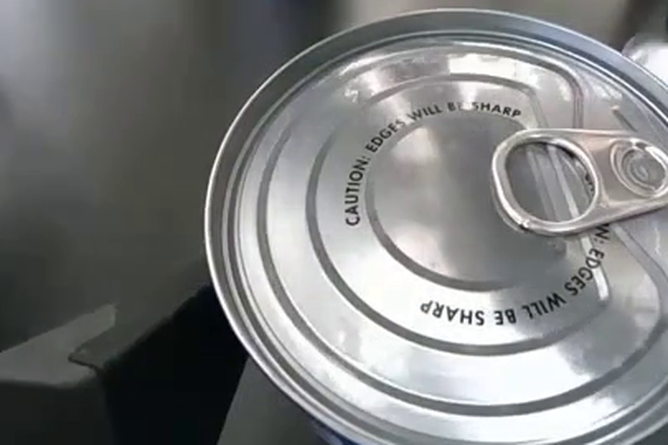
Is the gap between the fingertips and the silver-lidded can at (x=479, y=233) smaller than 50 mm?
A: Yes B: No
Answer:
A: Yes
